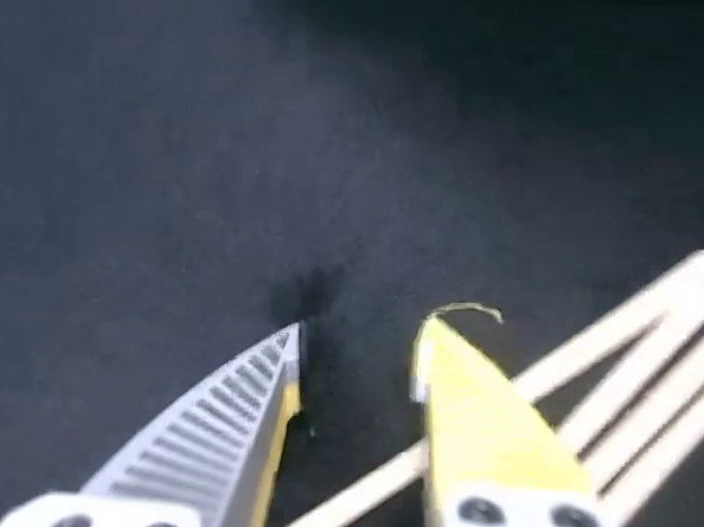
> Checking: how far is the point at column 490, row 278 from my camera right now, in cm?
Depth: 15 cm.
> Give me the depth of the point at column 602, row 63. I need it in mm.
That's 146 mm.
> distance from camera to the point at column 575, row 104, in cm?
It's 15 cm away.
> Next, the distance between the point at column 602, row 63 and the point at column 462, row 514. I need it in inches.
The distance is about 5 in.
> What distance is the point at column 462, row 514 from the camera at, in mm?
Roughly 77 mm from the viewpoint.
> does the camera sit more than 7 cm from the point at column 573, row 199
Yes.
